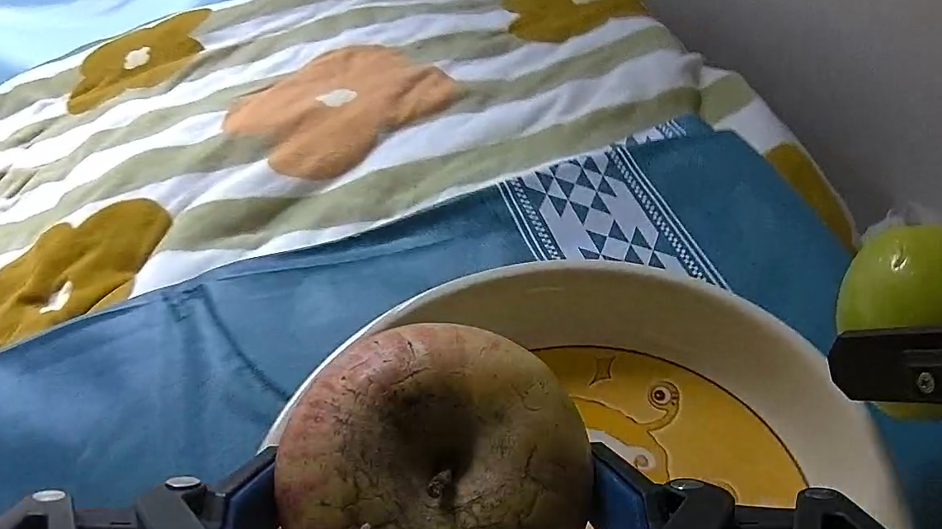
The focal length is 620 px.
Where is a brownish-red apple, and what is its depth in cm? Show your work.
Pixel: (435, 468)
Edges: (275, 474), (592, 474)
Span in pixels = 592 - 275 = 317 px
True span: about 6.6 cm
Depth = focal length * true span / span in pixels = 620 * 6.6 / 317 = 12.9 cm
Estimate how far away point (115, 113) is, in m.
0.81
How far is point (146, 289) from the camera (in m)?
0.55
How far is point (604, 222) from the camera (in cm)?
27.6
